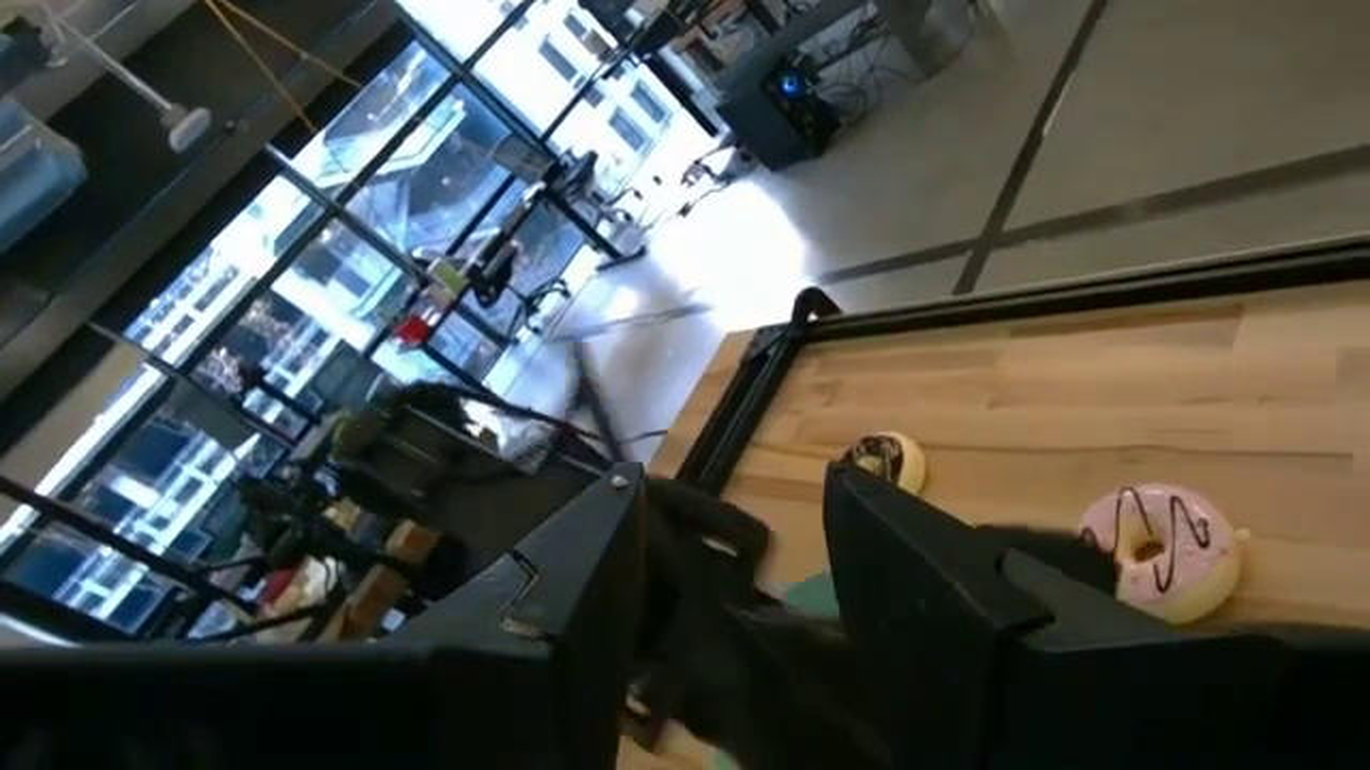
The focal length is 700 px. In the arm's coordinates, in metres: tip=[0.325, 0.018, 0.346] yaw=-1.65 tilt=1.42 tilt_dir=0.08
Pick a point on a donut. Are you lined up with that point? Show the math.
Donut: pixel (1152, 522)
Going straight down, the gripper lands: below the image
Error right in the image ≈ 0.027 m
Error up in the image ≈ 0.206 m
Image right, in the arm's axes = (cos(yaw), sin(yaw)) = (cos(-1.65), sin(-1.65)) = (-0.079, -0.997)
Image up, in the arm's axes = (-sin(yaw), cos(yaw)) = (0.997, -0.079)
Move = error right × image right + error up × image up = 0.027 × (-0.079, -0.997) + 0.206 × (0.997, -0.079) = (0.203, -0.043) m
Goal = tip + move = (0.325, 0.018) + (0.203, -0.043) = (0.528, -0.025) m
Length of the move = √(0.203² + (-0.043)²) = 0.208 m
Lined up (within 0.02 m)? 0.208 ≥ 0.02, so no
